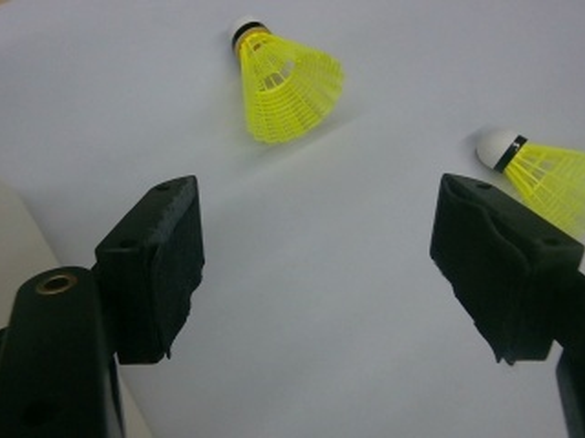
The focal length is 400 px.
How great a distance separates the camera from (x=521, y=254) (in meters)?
0.074

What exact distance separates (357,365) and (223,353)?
3.05 inches

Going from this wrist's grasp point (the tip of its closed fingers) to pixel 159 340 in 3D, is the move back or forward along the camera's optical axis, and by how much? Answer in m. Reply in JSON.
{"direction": "back", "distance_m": 0.031}

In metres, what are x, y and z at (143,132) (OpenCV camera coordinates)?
(-0.094, -0.055, 0.249)

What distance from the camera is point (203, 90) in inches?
10.30

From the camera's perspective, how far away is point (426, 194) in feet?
0.865

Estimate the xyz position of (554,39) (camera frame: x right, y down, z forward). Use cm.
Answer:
(20.7, -14.2, 31.1)

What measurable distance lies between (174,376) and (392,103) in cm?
22.4

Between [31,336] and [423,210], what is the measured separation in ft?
0.781

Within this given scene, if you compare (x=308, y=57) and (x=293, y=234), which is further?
(x=293, y=234)

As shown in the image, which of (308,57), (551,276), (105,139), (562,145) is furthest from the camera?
(562,145)

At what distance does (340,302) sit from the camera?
23.9cm

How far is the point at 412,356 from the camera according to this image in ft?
0.775

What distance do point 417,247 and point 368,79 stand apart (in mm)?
123

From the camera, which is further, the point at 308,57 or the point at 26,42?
the point at 26,42

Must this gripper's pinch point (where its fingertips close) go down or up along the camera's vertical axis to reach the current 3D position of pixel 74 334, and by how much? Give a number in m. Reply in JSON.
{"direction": "down", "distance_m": 0.022}

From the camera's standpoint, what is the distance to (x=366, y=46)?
28.6cm

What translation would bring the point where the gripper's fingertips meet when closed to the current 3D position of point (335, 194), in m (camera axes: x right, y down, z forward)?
(0.023, -0.011, 0.148)

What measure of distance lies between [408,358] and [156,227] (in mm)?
200

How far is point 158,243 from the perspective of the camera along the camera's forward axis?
0.251ft

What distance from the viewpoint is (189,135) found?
0.828 feet

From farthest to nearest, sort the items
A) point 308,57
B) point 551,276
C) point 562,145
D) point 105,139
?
point 562,145 > point 105,139 > point 308,57 > point 551,276

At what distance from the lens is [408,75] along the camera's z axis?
0.933 ft

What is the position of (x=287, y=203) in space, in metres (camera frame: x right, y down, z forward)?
(-0.003, -0.010, 0.250)

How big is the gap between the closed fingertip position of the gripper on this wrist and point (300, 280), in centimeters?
13.8

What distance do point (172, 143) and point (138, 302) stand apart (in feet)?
0.634

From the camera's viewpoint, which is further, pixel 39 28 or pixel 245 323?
pixel 39 28
